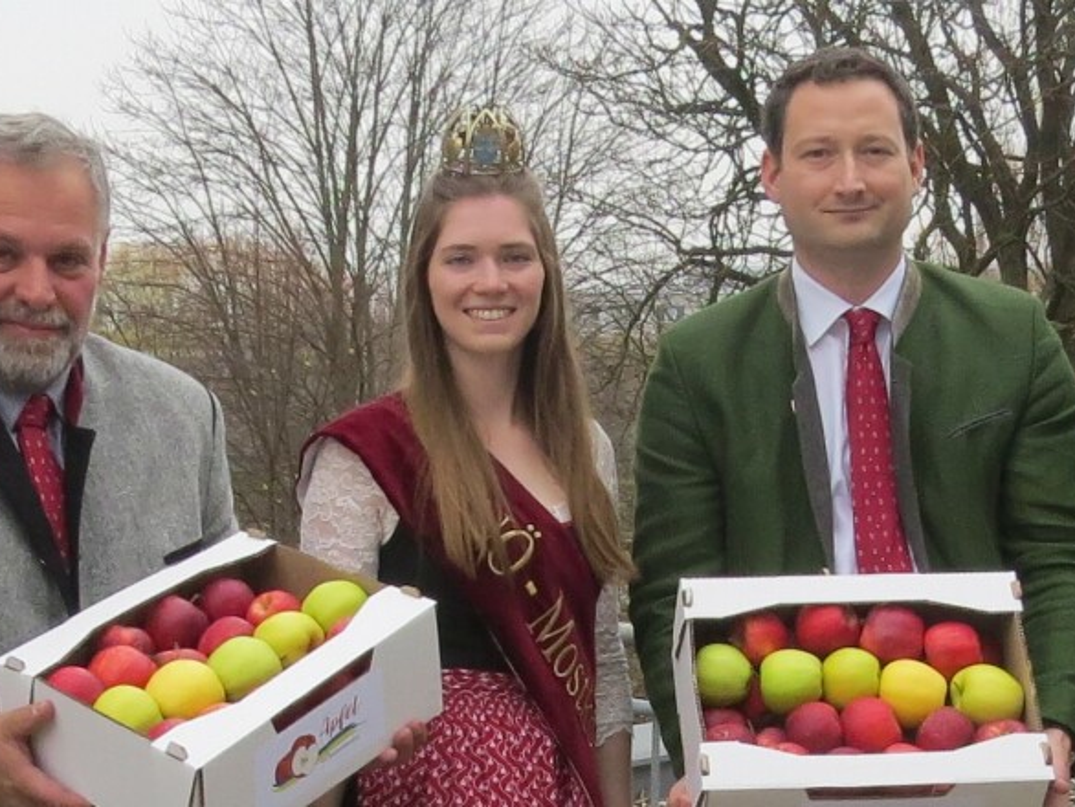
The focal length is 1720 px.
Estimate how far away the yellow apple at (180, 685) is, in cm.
222.1
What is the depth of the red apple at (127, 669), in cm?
227.3
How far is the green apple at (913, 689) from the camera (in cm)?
240.0
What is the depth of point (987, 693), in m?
2.396
